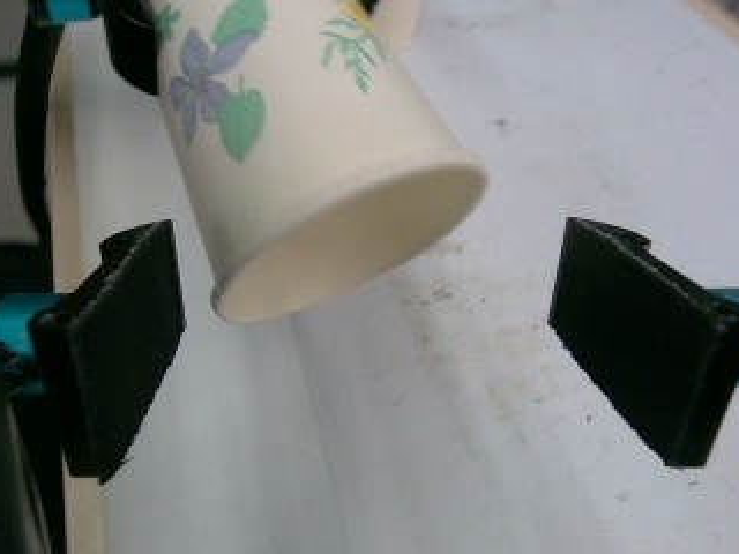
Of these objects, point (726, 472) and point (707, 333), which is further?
point (726, 472)

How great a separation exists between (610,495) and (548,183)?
0.182 meters

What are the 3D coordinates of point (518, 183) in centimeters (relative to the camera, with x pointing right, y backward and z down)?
(9.0, -31.4, -5.7)

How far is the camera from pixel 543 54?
418 mm

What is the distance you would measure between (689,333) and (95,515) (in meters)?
0.192

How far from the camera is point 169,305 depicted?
0.338 ft

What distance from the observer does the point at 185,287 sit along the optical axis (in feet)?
0.777

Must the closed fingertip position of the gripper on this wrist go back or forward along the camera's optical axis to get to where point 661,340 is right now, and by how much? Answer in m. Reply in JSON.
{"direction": "back", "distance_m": 0.029}

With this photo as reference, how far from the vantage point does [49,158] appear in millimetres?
281

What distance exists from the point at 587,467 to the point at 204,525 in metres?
0.153

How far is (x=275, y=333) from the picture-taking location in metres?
0.229

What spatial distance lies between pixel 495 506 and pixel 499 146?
0.225 meters

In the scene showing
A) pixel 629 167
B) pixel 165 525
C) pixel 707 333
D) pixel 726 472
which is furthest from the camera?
pixel 629 167

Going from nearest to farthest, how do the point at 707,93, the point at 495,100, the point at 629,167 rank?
the point at 629,167, the point at 495,100, the point at 707,93

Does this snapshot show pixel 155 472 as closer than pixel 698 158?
Yes

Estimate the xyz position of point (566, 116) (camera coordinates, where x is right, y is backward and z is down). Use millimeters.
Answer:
(138, -366, -113)

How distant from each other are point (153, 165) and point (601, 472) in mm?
274

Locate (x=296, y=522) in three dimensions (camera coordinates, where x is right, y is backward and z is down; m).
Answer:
(-0.027, -0.183, 0.091)

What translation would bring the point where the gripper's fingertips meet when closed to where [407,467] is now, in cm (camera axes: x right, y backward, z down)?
(1.6, -8.9, 6.9)

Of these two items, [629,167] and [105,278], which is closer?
[105,278]

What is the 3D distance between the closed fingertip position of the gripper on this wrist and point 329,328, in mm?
125

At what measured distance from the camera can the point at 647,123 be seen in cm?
37.3

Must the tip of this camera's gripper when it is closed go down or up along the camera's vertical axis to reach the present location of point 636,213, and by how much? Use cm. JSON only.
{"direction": "up", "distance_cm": 4.4}

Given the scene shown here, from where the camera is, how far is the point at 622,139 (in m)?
0.357

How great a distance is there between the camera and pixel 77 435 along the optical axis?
0.068m

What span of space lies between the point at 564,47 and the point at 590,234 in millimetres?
392

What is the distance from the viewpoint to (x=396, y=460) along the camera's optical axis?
0.664ft
